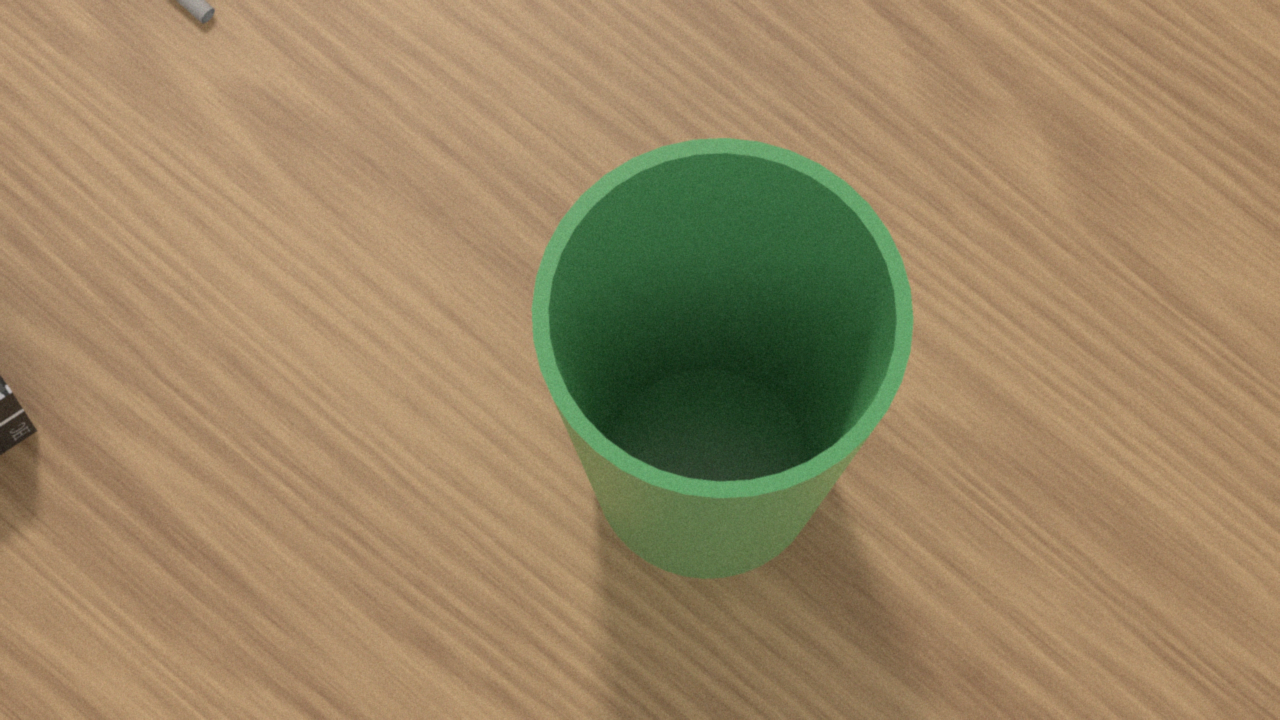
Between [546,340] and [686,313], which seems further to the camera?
[686,313]

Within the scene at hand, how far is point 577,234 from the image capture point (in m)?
0.516

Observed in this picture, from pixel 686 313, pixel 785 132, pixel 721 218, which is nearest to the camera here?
pixel 721 218

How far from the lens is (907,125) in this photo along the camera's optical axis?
24.65 inches

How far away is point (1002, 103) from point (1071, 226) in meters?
0.032

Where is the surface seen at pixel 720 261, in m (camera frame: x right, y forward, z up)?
(0.016, 0.558, 0.019)

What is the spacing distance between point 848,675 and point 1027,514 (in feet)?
0.168

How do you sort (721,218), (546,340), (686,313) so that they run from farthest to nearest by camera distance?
(686,313) > (721,218) > (546,340)

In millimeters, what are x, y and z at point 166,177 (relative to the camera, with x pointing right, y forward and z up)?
(-103, 621, 40)

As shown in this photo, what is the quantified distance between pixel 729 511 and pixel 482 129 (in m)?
0.146

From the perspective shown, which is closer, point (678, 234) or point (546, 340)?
point (546, 340)

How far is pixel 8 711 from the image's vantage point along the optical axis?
583mm

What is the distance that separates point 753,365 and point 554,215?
0.189 feet

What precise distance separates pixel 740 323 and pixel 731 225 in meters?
0.042

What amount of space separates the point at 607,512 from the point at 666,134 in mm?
96

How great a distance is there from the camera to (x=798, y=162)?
51.8 centimetres

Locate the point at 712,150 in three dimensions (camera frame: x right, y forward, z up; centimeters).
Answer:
(1.3, 51.8, 3.8)

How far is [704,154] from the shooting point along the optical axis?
518 mm

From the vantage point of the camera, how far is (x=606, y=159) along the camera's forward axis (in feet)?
2.044

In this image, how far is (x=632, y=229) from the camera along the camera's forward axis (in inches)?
21.06

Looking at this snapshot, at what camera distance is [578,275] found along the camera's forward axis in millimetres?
528

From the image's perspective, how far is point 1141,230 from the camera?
0.619 metres

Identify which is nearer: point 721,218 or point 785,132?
point 721,218
